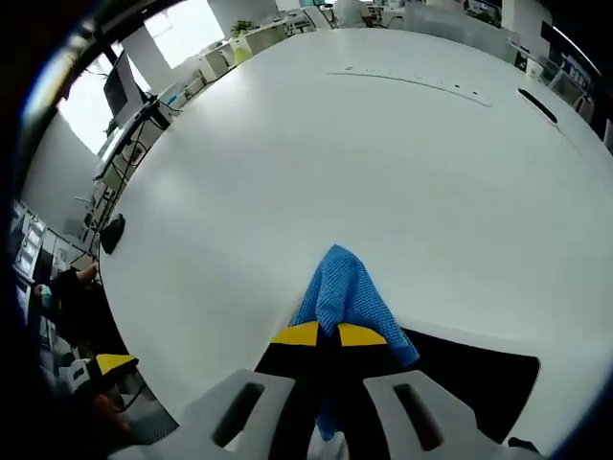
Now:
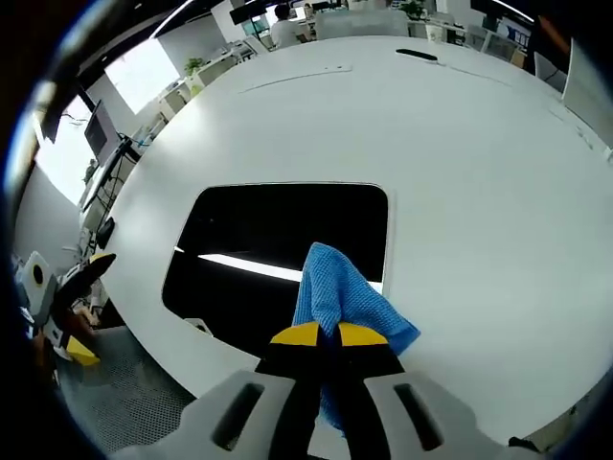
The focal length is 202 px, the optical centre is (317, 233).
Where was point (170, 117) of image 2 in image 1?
[210, 80]
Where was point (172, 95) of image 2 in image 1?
[214, 54]
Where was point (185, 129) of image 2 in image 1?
[237, 107]
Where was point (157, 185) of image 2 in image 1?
[191, 202]
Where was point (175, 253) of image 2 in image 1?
hidden
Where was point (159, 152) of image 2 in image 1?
[194, 132]
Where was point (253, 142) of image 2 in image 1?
[402, 210]
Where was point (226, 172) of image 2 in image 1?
hidden
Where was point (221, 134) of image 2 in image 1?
[319, 149]
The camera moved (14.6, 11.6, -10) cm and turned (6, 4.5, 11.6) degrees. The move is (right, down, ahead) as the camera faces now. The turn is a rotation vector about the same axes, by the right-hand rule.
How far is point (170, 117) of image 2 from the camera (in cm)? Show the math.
In image 1: (210, 80)
Lens distortion: too large to triangulate
Estimated depth ≈ 304.3 cm
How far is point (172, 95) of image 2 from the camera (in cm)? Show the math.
In image 1: (214, 54)
Lens distortion: too large to triangulate
Estimated depth ≈ 271.3 cm
